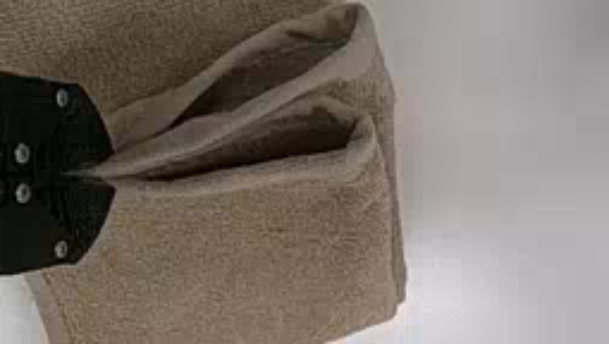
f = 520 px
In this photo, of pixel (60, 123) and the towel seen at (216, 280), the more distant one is the towel seen at (216, 280).
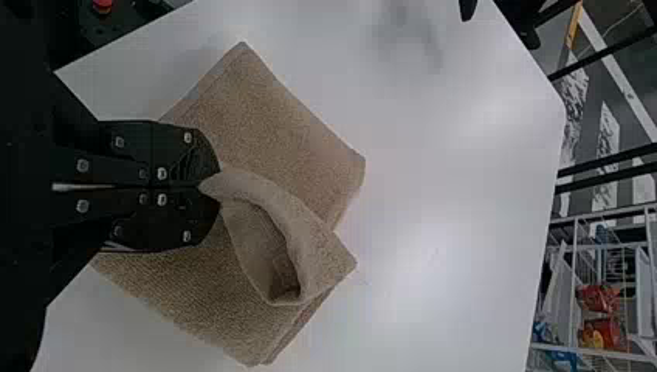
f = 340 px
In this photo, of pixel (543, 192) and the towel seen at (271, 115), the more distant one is pixel (543, 192).
